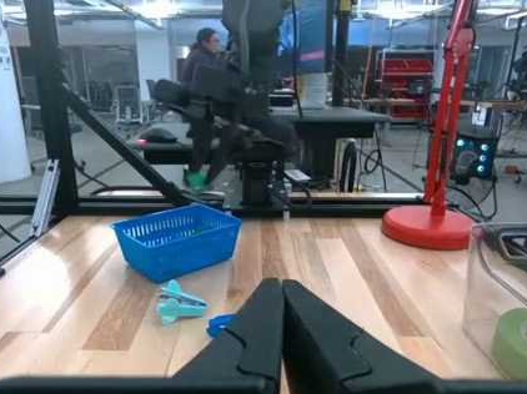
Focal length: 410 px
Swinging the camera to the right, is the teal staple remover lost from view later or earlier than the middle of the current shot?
Earlier
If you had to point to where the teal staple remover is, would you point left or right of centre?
Left
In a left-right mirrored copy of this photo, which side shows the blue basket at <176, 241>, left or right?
Right
